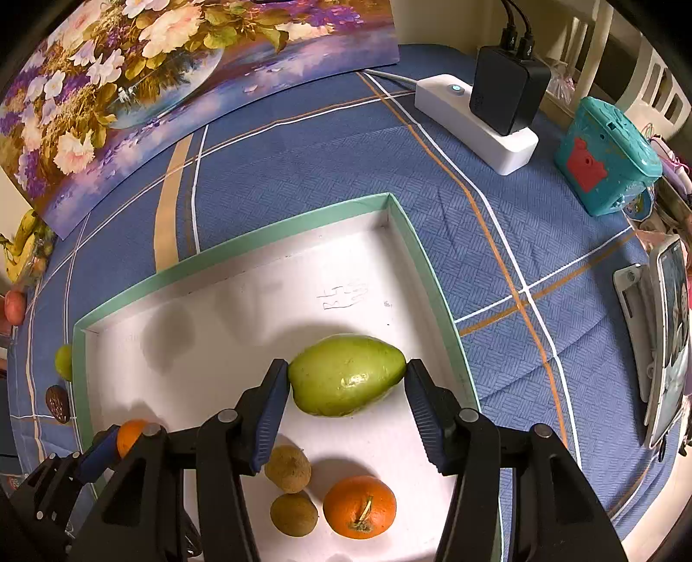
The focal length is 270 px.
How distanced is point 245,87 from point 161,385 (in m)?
0.307

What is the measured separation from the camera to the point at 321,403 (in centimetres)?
9.8

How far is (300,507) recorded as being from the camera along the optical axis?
0.101 metres

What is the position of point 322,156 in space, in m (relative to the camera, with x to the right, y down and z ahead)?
(-0.017, -0.108, 0.184)

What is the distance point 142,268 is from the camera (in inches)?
6.87

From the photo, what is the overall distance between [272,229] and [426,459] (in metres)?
0.150

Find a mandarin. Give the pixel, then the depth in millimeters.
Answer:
[360, 506], 89 millimeters

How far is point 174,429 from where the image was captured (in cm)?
13.7

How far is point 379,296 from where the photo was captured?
146 mm

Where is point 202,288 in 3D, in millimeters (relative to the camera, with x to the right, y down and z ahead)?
(-97, -6, 164)

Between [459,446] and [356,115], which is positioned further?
[356,115]

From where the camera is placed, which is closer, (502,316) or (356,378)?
(356,378)

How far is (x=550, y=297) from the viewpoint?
0.432 feet

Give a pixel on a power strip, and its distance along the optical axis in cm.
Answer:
[475, 121], 15.2 cm

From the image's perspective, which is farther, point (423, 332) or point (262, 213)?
point (262, 213)

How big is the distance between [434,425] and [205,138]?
31.6 centimetres

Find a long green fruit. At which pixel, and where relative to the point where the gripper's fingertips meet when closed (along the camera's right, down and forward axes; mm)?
[346,382], offset (-1, -4, -32)

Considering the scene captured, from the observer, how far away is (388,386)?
0.338 feet

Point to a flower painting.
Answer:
(172, 87)

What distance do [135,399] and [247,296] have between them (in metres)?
0.129

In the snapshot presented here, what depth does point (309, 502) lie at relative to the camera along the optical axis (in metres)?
0.106
